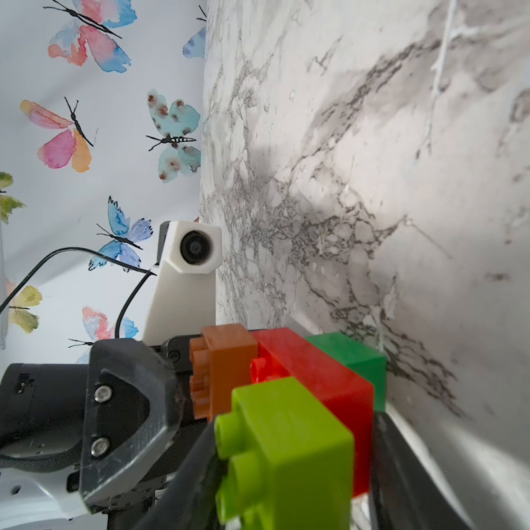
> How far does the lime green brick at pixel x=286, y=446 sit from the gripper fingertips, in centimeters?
3.6 cm.
